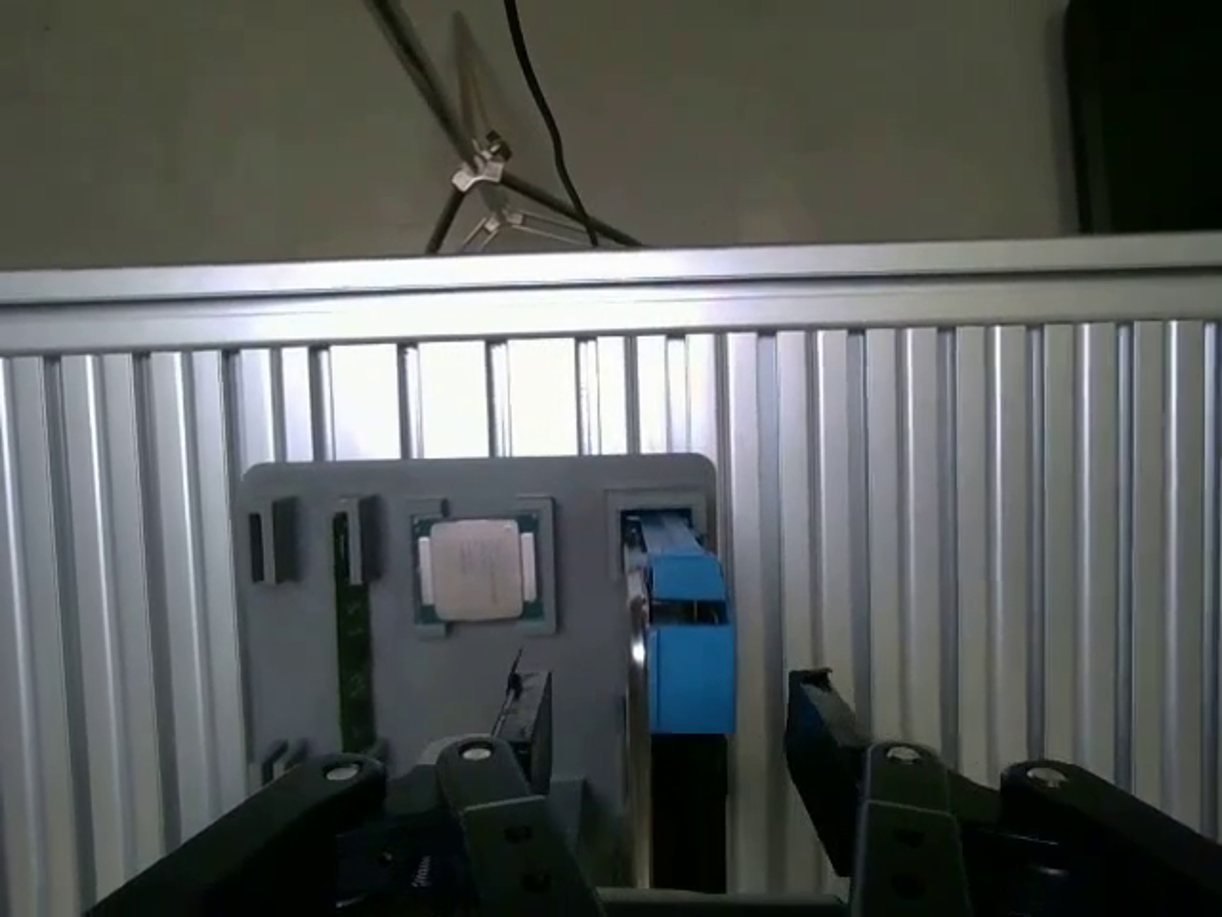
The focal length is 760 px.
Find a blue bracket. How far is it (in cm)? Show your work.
Location: (690, 640)
Endpoints: (650, 626), (732, 619)
Size in pixels = √((732 − 650)² + (626 − 619)²) = 82 px
Actual size ≈ 2.1 cm
Distance = focal length × actual size / size in pixels = 760 × 2.1 / 82 = 19.5 cm
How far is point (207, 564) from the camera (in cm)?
33.4
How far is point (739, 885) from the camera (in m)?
0.34
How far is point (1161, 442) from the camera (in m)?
0.34
